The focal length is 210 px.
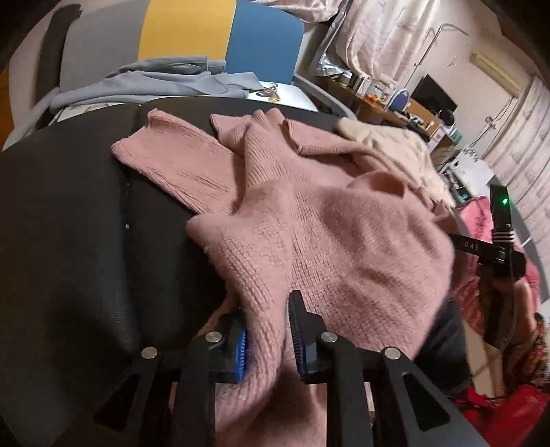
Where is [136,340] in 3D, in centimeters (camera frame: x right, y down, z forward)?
(-9.2, 6.9, 11.2)

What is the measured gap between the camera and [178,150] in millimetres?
214

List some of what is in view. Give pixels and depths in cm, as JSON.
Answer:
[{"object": "grey cloth", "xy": [165, 79], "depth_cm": 50.4}, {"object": "pink sweater", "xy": [337, 248], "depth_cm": 16.6}]

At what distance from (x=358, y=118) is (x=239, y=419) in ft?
4.615

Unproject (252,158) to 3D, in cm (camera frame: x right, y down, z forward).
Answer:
(-1.8, -8.6, 20.9)

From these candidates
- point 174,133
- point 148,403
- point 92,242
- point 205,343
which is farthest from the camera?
point 174,133

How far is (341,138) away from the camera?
1.044 ft

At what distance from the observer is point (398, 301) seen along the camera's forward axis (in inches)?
4.84

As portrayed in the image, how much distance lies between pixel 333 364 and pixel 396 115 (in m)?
1.833

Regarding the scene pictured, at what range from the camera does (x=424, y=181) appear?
0.431 meters

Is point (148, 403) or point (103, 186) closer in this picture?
point (148, 403)

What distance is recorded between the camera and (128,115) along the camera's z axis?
0.266m

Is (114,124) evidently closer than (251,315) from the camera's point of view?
No

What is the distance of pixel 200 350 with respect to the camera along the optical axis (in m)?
0.068

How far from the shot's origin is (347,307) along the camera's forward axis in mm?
133

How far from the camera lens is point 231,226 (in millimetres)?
120

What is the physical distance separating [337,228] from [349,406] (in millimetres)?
146

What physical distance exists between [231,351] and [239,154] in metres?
0.216
